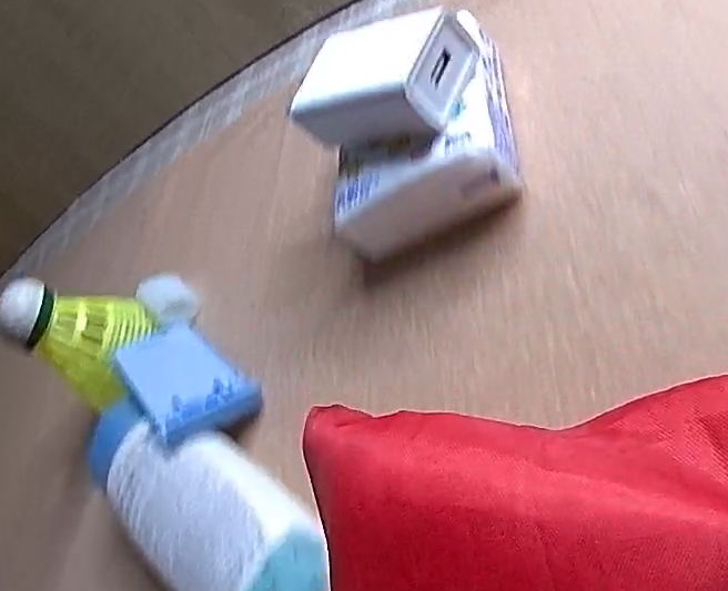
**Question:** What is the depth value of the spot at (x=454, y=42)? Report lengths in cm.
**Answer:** 19.1 cm

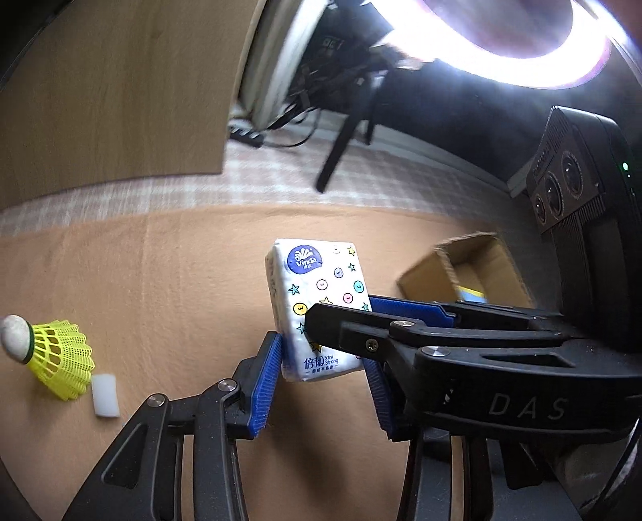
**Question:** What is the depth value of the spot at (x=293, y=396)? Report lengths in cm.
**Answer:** 17.6 cm

